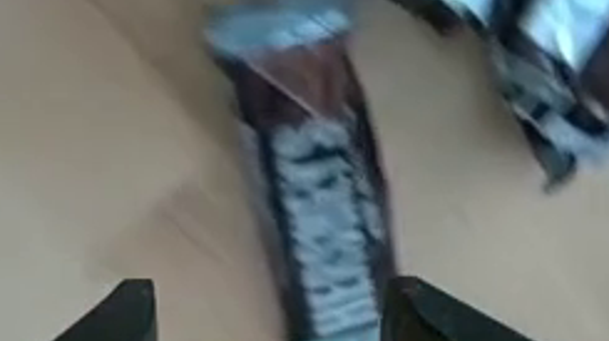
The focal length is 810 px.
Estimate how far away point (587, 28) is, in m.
0.156
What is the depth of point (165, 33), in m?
0.165
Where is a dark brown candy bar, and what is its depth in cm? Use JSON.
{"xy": [277, 41], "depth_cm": 15.9}
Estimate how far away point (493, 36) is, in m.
0.162
